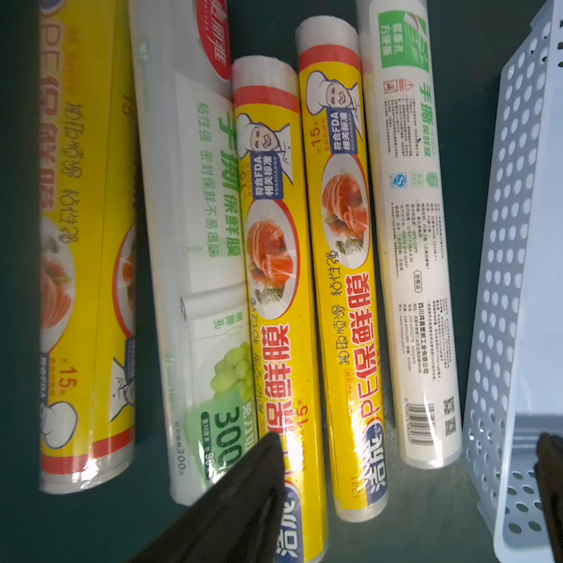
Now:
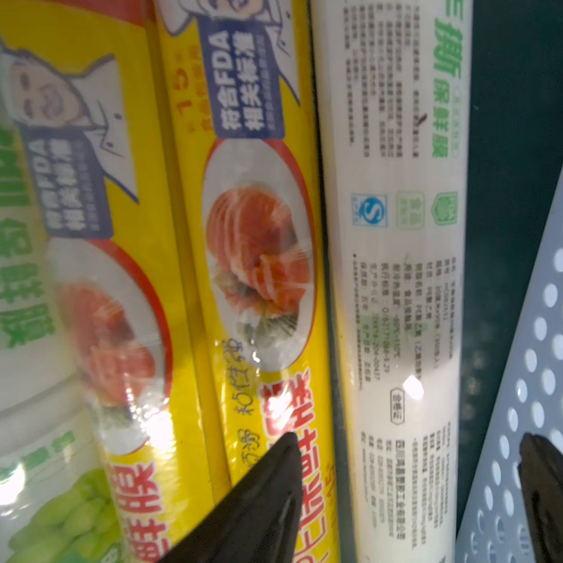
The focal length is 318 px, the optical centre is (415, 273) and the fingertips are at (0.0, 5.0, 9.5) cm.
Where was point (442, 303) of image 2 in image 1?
[435, 225]
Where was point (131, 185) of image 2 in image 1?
[291, 176]
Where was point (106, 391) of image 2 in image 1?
[270, 279]
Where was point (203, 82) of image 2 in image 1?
[326, 132]
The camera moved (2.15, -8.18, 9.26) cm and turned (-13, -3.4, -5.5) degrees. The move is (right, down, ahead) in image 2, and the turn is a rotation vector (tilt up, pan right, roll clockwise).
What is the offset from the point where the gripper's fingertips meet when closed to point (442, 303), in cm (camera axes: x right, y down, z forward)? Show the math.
In image 1: (435, 225)
Lens distortion: small
Corrected for the turn = (435, 225) rotated by (13, 3.4, 5.5) degrees = (464, 150)
Parallax in y = 150 − 303 = -153 px
Pixels from centre = 150 − 273 = -123 px
Depth = (focal length × move down − pixels from centre × move ahead) / parallax = (318 × (-8.18) − (-123) × 9.26) / (-153) = (-2601.24 − (-1138.98)) / (-153) = -1462.26 / (-153) = 9.6 cm
Right of the camera = (x − centre x) × depth / focal length = (442 − 415) × 9.6 / 318 = 0.8 cm
Down from the camera = (y − centre y) × depth / focal length = (303 − 273) × 9.6 / 318 = 0.9 cm
Offset = (right, down, depth) − fingertips = (0.8, 0.9, 9.6) − (0.0, 5.0, 9.5) = (0.8, -4.1, 0.1) cm
Between the fingers? no
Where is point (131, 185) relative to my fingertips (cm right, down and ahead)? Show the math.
In image 1: (291, 176)
Lens distortion: small
Corrected for the turn = (291, 176) rotated by (13, 3.4, 5.5) degrees = (315, 81)
Parallax in x = 315 − 131 = 184 px
Pixels from centre = 315 − 415 = -100 px
Depth = (focal length × move right − pixels from centre × move ahead) / parallax = (318 × 2.15 − (-100) × 9.26) / 184 = (683.7 − (-926)) / 184 = 1609.7 / 184 = 8.7 cm
Right of the camera = (x − centre x) × depth / focal length = (131 − 415) × 8.7 / 318 = -7.8 cm
Down from the camera = (y − centre y) × depth / focal length = (185 − 273) × 8.7 / 318 = -2.4 cm
Offset = (right, down, depth) − fingertips = (-7.8, -2.4, 8.7) − (0.0, 5.0, 9.5) = (-7.8, -7.4, -0.8) cm
Between the fingers? no
